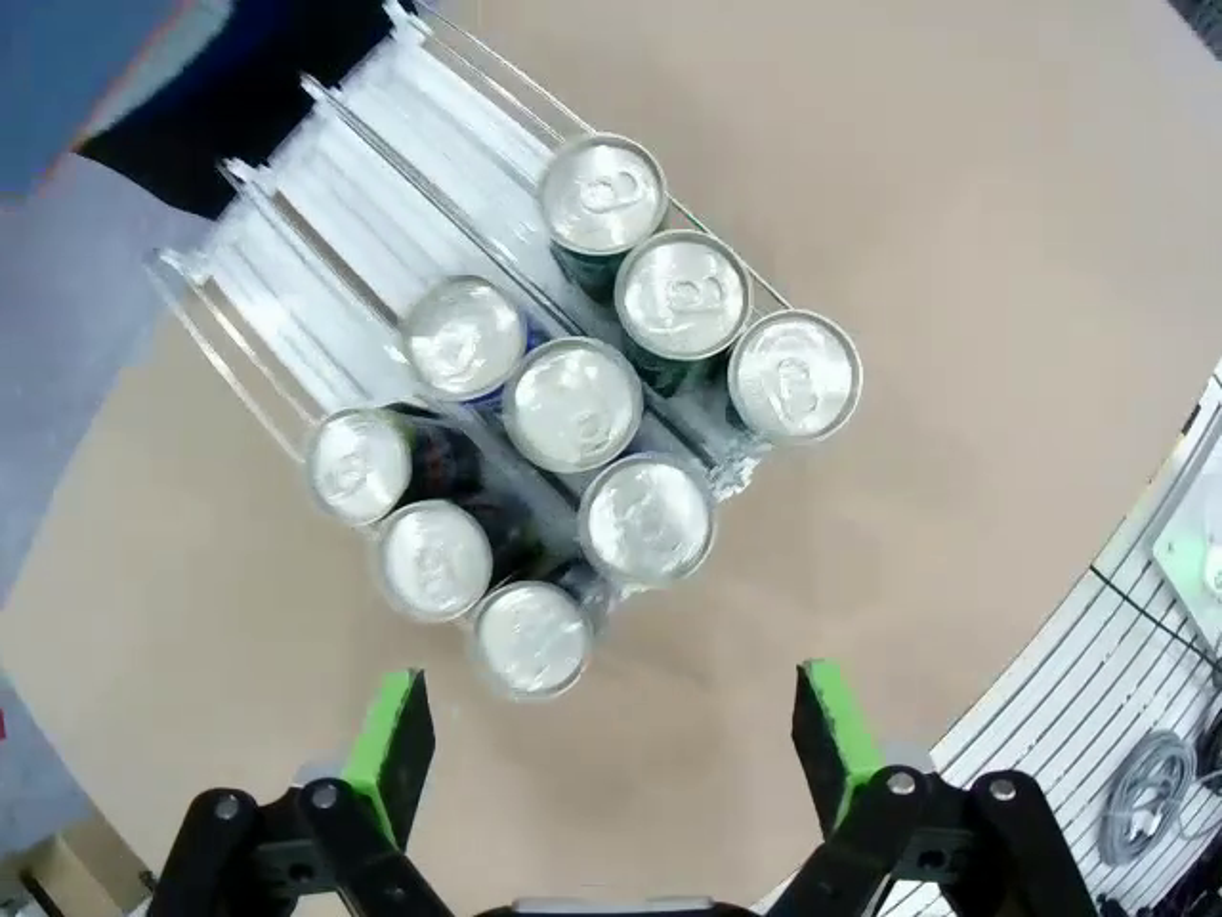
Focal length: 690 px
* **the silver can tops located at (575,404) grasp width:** 2.0 inches
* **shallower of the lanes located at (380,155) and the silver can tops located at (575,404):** the silver can tops
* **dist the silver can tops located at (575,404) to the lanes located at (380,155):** 10.5 inches
